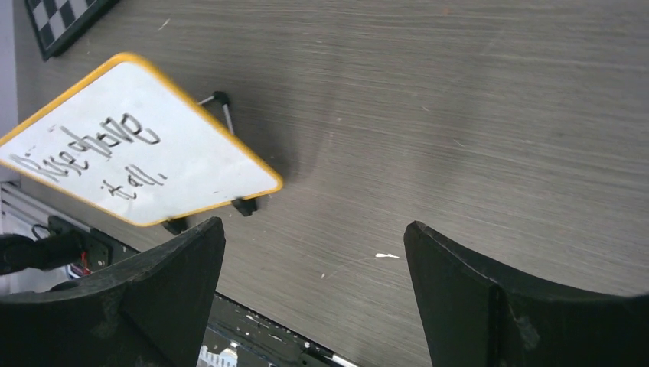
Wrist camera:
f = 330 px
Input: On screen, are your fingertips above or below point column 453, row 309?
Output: Above.
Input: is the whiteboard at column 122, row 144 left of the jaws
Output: yep
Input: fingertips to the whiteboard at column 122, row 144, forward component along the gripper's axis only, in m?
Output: 0.178 m.
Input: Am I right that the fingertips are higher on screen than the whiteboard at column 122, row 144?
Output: Nope.
